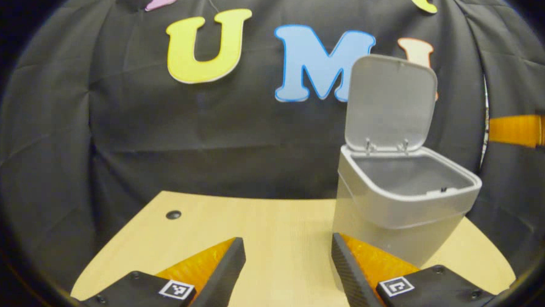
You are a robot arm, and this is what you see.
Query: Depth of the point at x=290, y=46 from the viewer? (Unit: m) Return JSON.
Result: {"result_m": 0.60}
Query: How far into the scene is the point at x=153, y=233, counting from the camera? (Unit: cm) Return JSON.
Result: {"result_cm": 48}
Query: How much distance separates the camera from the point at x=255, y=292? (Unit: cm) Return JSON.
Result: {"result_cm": 31}
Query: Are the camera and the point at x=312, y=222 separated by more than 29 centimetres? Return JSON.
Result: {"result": true}
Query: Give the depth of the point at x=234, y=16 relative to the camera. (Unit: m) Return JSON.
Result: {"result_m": 0.57}
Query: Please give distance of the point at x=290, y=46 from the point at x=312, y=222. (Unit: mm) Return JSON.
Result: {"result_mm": 681}
